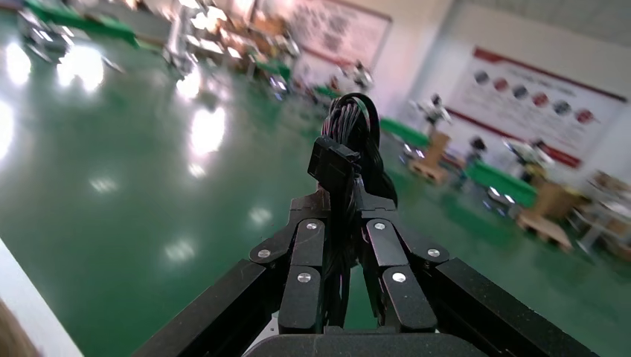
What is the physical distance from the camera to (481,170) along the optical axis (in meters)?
5.251

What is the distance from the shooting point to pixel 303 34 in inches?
250.60

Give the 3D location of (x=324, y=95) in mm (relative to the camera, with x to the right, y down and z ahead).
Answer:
(125, -1728, 6491)

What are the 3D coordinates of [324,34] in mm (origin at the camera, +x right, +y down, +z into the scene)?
(134, -2832, 6212)

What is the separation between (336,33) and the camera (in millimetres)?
6130

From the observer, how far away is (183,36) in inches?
196.44

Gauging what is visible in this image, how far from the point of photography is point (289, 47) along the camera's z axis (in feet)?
20.812

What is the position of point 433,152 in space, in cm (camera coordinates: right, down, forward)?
(190.7, -48.1, 534.9)

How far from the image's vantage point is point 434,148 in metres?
5.328

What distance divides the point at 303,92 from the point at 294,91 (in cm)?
21.3

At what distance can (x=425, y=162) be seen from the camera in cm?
543.6

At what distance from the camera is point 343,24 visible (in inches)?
238.07

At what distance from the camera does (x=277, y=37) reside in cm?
628.7
